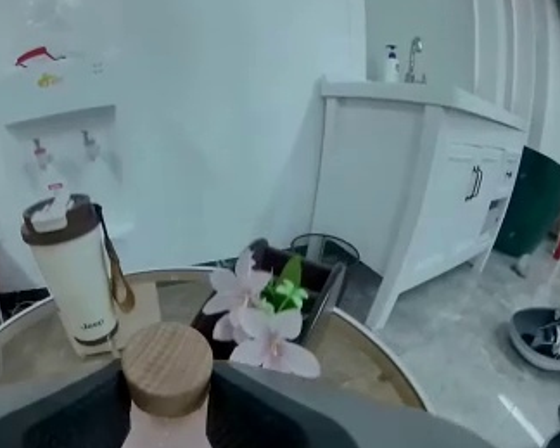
Question: How far into the scene is the round wooden table @ (386,383), counting from the camera?
Answer: The camera is 12.5 inches from the round wooden table @ (386,383).

Question: If you measured straight from the brown lid @ (80,220) to pixel (400,268) with a ruler, what would you get?
Answer: Close to 35.6 inches.

Question: Checking: how far is the brown lid @ (80,220) from my camera right now?
Answer: I'd estimate 7.8 inches.

Question: what depth is pixel (284,116) at
Answer: I'd estimate 38.4 inches.

Question: Guess how far pixel (405,256) is from the lens.
Answer: 33.6 inches.

Question: Pixel (220,21) and pixel (275,57): how much farther off is the second one?
Answer: About 5.7 inches.

Question: Give me the range from the camera to pixel (400,268).
Answer: Pixel (400,268) sits about 34.4 inches away.

Question: How far from the round wooden table @ (386,383) is pixel (61,85)?
Answer: approx 28.8 inches

